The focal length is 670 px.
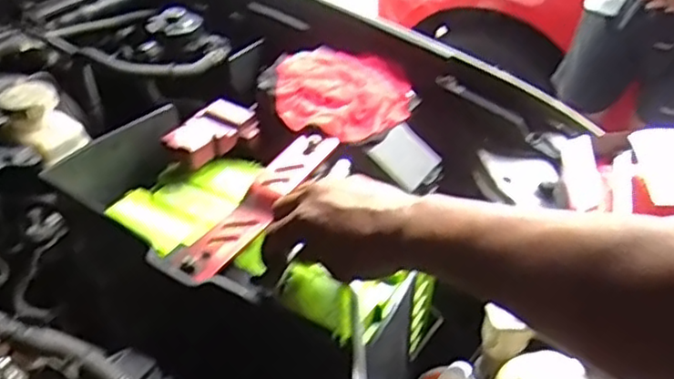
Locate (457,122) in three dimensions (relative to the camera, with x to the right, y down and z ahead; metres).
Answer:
(0.139, -0.077, 0.770)

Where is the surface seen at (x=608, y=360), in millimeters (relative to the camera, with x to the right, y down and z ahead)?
(154, 97, 379)

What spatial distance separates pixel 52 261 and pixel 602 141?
2.247ft

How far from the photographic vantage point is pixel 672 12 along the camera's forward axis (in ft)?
5.11

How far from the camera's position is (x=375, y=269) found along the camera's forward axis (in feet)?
1.67

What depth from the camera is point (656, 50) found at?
1.78 meters

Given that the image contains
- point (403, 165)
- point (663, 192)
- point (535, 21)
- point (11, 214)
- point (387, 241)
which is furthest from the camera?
point (535, 21)

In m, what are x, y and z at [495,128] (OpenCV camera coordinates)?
(0.181, -0.069, 0.760)

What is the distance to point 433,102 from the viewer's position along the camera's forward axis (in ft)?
2.56

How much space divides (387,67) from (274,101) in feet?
0.48

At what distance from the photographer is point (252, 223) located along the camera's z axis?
0.61 metres

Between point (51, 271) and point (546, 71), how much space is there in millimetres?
1844

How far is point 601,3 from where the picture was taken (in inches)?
67.14

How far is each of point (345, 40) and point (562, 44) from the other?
4.509 feet

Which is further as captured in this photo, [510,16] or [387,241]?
[510,16]

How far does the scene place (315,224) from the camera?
51.9 centimetres

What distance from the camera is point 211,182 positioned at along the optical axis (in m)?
0.70

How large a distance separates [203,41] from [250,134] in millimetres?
220

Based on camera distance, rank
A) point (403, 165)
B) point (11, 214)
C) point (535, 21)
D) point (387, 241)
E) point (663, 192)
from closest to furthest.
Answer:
point (387, 241) < point (663, 192) < point (403, 165) < point (11, 214) < point (535, 21)

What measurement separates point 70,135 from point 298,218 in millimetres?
328

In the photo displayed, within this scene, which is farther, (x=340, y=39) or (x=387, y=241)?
(x=340, y=39)

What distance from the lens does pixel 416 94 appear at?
77.8cm

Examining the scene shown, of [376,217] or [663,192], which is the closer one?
[376,217]
